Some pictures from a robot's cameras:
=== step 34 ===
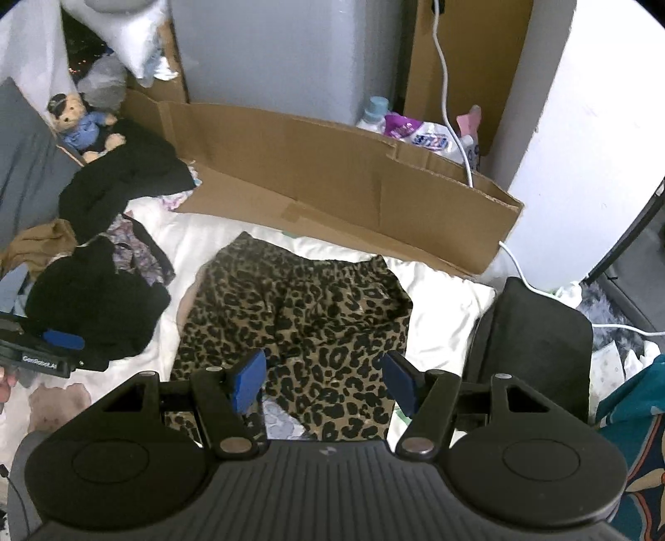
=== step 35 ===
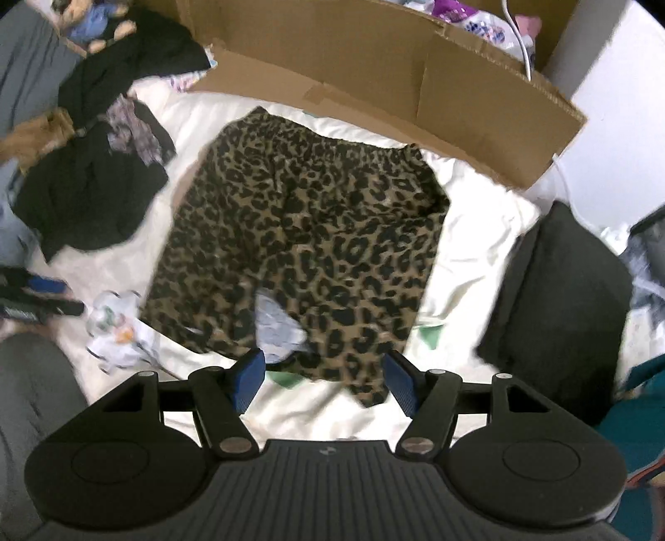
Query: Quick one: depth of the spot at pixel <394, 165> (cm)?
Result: Around 44.4 centimeters.
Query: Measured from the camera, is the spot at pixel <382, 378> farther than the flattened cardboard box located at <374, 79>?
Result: No.
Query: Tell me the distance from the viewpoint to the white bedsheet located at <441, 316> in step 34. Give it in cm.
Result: It's roughly 52.0 centimeters from the lens.
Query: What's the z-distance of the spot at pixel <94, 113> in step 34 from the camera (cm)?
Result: Its depth is about 62.0 centimeters.
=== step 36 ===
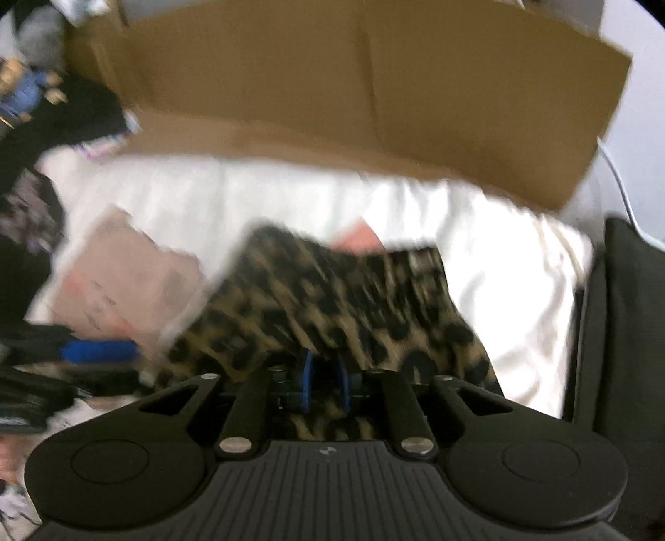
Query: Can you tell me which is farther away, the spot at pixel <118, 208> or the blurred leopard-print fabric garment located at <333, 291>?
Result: That would be the spot at pixel <118, 208>.
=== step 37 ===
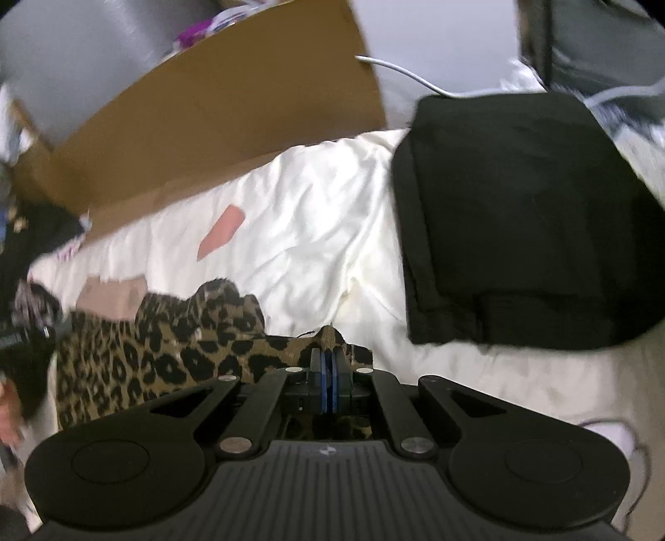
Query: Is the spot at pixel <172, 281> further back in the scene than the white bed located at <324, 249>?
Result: Yes.
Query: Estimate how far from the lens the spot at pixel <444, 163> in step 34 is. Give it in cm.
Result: Roughly 47.4 centimeters from the viewpoint.
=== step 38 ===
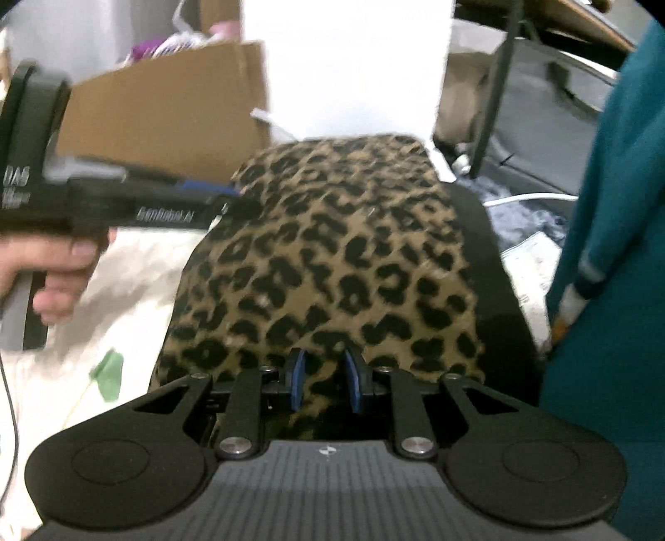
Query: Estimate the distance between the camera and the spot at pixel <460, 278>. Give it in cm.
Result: It's roughly 16.8 centimeters from the lens.
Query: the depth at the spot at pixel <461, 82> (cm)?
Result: The camera is 47.0 centimeters from the spot at pixel <461, 82>.
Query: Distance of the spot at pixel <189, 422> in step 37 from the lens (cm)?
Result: 6.2 centimeters, roughly.
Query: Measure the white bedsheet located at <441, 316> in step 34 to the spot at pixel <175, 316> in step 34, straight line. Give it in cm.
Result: ~49.0 centimeters
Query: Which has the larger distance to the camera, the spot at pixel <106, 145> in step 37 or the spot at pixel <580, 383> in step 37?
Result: The spot at pixel <106, 145> in step 37, I'd say.
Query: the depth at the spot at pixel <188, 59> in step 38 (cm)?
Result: Roughly 26.3 centimeters.
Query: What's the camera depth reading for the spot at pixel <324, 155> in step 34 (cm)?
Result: Roughly 57.2 centimeters from the viewpoint.
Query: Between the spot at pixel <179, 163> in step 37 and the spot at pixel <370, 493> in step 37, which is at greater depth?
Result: Looks like the spot at pixel <179, 163> in step 37.
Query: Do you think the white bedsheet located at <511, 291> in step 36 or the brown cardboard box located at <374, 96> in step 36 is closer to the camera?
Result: Going with the white bedsheet.
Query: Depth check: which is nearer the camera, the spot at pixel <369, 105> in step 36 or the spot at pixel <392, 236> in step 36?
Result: It's the spot at pixel <392, 236> in step 36.
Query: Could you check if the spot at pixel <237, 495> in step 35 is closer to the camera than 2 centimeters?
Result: No.
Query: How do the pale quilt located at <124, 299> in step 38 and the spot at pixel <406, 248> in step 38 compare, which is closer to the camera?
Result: The spot at pixel <406, 248> in step 38 is closer.
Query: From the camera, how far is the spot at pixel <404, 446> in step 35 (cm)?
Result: About 5.5 centimeters.
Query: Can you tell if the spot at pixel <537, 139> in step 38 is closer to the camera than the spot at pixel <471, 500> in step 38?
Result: No.
